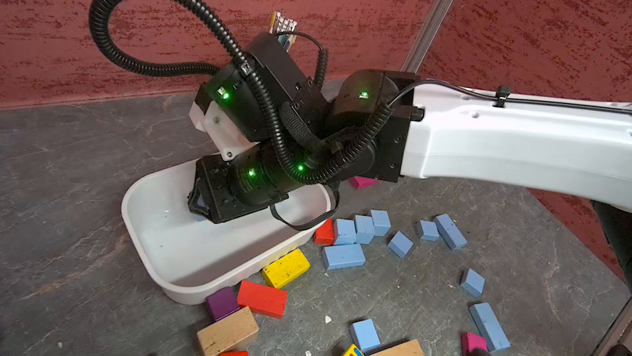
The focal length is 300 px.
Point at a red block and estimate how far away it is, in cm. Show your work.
Pixel: (263, 298)
Edge pixels: (238, 293), (285, 305)
Size in pixels = √((285 − 238)² + (305 − 293)²) = 49 px
Physical size ≈ 5.9 cm
Distance = focal length × physical size ÷ size in pixels = 300 × 5.9 ÷ 49 = 36.1 cm
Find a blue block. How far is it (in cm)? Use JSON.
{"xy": [482, 311], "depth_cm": 45.2}
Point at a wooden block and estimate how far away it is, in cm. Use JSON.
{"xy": [233, 332], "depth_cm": 33.0}
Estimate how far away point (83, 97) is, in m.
0.526
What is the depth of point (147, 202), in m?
0.388
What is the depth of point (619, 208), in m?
0.215
